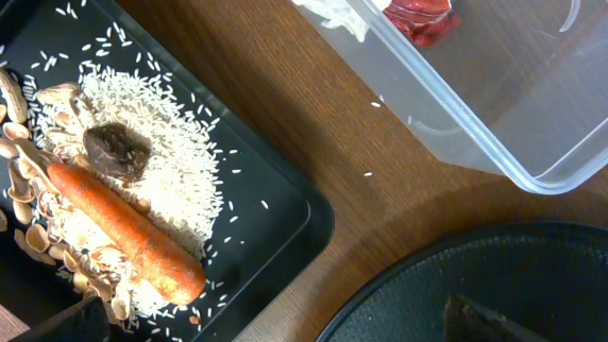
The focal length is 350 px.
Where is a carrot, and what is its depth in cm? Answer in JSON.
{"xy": [124, 229], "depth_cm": 22.4}
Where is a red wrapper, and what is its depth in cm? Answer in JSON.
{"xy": [421, 16], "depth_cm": 22.4}
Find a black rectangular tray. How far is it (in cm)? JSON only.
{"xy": [288, 202], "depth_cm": 25.0}
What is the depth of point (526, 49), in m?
0.244
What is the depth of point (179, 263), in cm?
22.5
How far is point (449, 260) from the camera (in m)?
0.258
